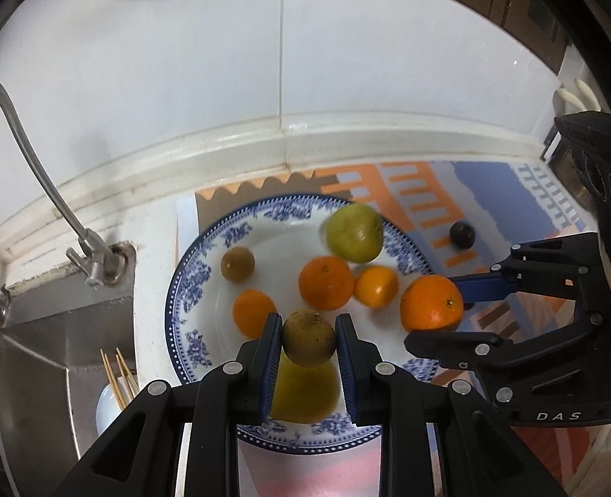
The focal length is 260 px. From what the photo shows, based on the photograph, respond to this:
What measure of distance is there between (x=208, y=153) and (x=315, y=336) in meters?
0.23

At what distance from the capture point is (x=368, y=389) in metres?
0.07

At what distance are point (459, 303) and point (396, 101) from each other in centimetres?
27.2

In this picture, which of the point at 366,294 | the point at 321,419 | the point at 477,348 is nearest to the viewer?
the point at 477,348

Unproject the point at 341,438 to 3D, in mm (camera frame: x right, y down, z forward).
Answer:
(23, 119, 126)

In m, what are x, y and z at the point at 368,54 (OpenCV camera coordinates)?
(0.068, -0.214, 0.215)

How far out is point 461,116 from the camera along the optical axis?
316mm

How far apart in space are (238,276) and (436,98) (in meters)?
0.35

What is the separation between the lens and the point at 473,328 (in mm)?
183

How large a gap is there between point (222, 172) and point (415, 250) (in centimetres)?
22.1

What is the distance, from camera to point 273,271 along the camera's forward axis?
0.21 metres

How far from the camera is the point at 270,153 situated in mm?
276

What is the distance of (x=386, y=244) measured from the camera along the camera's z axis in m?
0.22

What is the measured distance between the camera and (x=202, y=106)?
216mm

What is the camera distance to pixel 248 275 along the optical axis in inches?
7.73

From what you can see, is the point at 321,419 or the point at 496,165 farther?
the point at 496,165

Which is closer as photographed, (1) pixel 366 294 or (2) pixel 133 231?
(1) pixel 366 294

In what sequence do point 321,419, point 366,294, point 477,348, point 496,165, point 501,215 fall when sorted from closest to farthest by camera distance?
1. point 477,348
2. point 321,419
3. point 366,294
4. point 501,215
5. point 496,165

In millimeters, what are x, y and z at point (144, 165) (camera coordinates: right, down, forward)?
(-179, -93, 231)

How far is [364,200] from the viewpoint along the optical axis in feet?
0.87

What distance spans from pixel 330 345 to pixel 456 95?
1.274 ft

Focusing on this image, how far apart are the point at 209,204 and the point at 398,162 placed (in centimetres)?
24.0

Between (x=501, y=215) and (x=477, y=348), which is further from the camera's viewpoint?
(x=501, y=215)
